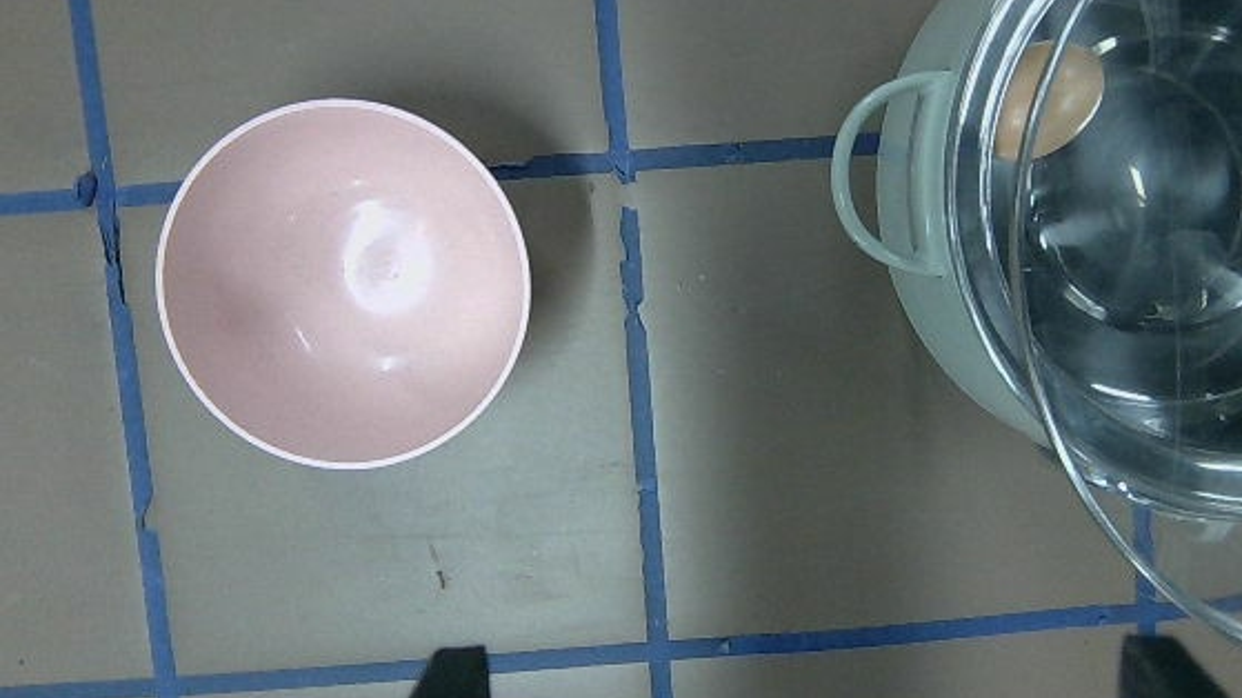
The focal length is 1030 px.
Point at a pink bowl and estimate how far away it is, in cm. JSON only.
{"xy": [343, 256], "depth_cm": 47.0}
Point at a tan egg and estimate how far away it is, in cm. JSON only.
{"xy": [1078, 85], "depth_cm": 40.7}
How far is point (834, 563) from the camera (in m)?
0.499
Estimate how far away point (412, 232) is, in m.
0.469
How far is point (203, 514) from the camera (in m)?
0.491
